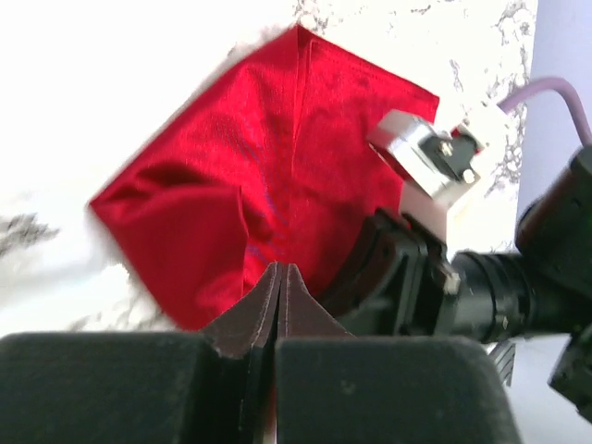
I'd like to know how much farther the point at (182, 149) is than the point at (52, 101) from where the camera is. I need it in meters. 0.037
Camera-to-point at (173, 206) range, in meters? 0.173
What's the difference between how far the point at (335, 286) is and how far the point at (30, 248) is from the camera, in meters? 0.082
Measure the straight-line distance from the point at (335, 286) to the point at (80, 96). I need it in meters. 0.161
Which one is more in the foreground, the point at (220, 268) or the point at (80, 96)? point at (80, 96)
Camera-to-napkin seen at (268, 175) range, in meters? 0.211
